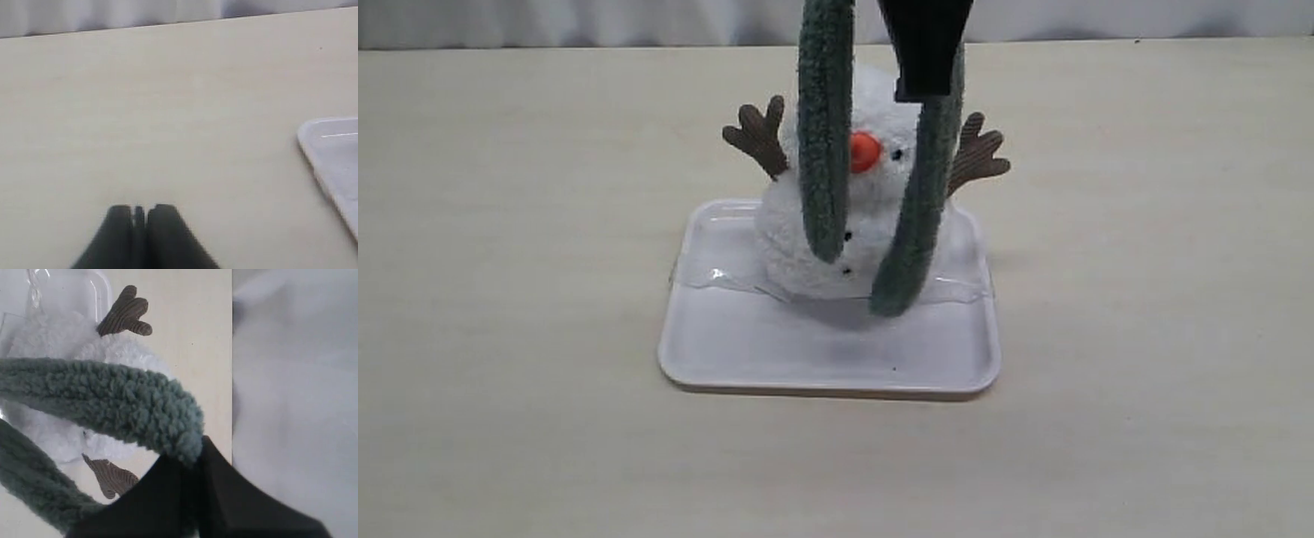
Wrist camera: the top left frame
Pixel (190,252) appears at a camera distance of 9 cm.
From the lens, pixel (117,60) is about 62 cm away.
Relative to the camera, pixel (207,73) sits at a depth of 59 cm.
